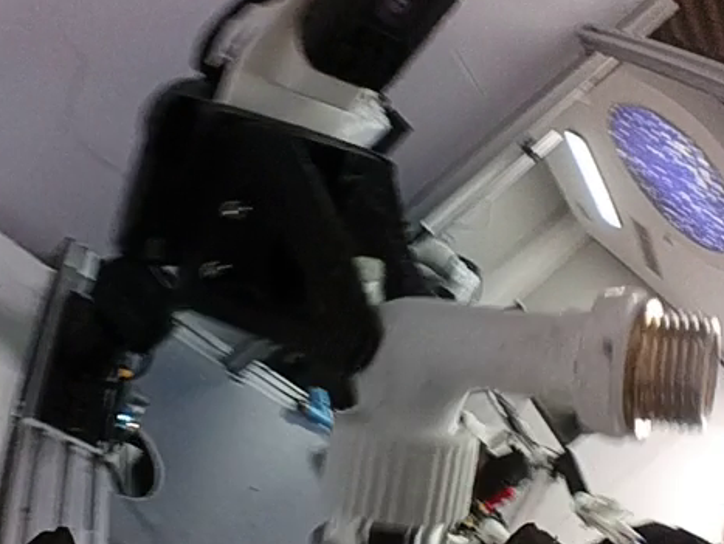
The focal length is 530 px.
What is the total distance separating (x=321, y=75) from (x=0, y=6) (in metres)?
0.51

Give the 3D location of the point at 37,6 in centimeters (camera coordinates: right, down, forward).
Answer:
(-34.3, -29.8, 45.0)

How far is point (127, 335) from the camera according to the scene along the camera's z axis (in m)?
0.43

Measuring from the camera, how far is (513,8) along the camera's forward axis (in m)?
0.63

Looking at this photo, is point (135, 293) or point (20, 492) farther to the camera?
point (135, 293)

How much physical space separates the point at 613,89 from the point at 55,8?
3.01 meters

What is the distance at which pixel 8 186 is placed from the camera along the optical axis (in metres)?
0.53

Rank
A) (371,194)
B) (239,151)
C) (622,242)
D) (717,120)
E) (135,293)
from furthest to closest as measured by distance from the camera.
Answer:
(622,242) → (717,120) → (135,293) → (371,194) → (239,151)

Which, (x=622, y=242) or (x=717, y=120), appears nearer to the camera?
(x=717, y=120)

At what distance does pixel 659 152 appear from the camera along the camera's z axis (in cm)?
285.4

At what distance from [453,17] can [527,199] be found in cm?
463.0

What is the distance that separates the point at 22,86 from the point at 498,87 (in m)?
0.60

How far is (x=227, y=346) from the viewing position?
2.606 feet

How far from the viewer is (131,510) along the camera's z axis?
0.43 meters

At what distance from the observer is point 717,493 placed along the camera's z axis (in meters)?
3.33

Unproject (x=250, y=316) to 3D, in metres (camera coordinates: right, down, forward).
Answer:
(-0.031, 0.012, 0.143)

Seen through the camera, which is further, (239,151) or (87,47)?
(87,47)

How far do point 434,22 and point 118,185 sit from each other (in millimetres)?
535

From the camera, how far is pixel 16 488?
13.10 inches

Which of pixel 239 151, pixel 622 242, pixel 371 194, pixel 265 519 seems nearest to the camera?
pixel 239 151

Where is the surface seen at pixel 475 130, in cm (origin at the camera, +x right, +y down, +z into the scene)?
(15.9, -19.5, 70.7)

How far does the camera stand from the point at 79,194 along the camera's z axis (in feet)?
1.89

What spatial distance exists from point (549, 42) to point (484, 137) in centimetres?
16.9
